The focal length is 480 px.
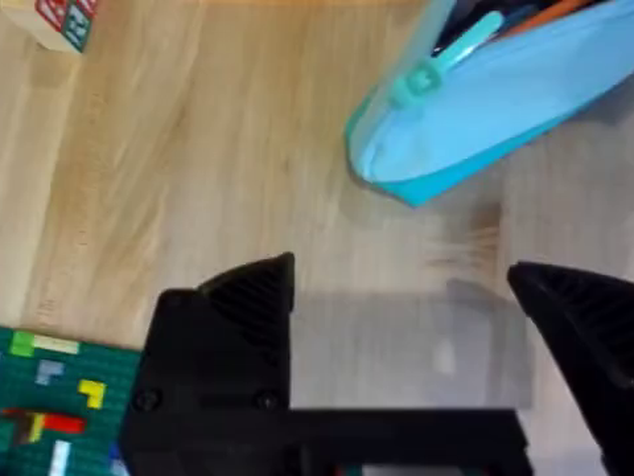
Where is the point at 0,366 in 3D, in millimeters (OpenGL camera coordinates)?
(-220, -90, -325)

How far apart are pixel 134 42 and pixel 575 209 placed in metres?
0.338

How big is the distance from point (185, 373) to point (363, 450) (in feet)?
0.179

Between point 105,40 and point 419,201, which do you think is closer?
point 419,201

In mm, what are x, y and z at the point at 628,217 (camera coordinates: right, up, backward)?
(196, 13, -315)

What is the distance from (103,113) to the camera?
359 millimetres

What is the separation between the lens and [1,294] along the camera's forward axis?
34.0cm

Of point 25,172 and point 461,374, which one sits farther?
point 25,172

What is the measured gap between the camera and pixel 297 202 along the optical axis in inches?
13.13

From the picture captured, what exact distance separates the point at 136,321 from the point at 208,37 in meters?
0.217

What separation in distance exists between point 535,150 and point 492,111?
0.070 metres

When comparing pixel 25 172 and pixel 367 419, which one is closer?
pixel 367 419

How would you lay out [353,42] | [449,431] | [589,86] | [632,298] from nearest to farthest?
[449,431] → [632,298] → [589,86] → [353,42]

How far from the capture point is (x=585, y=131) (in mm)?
328

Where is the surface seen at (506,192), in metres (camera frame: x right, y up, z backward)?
(0.124, 0.030, -0.324)

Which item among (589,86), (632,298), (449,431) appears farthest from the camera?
(589,86)

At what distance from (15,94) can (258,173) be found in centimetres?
20.8

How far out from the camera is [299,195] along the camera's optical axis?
13.17 inches

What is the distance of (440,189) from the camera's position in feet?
1.027

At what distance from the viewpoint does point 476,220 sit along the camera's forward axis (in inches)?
12.67

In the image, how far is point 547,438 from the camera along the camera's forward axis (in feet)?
0.961

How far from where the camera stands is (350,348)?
1.025ft

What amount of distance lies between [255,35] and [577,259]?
272mm
